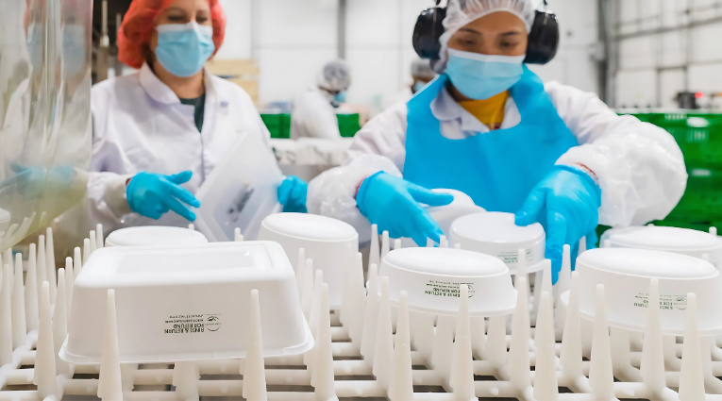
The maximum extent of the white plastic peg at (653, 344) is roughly 11.7 cm.
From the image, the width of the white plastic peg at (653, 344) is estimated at 1.8 cm.
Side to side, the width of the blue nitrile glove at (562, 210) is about 10.9 cm.
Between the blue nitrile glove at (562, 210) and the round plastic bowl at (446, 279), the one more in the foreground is the round plastic bowl.
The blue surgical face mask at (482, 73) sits 139.1 cm from the camera.
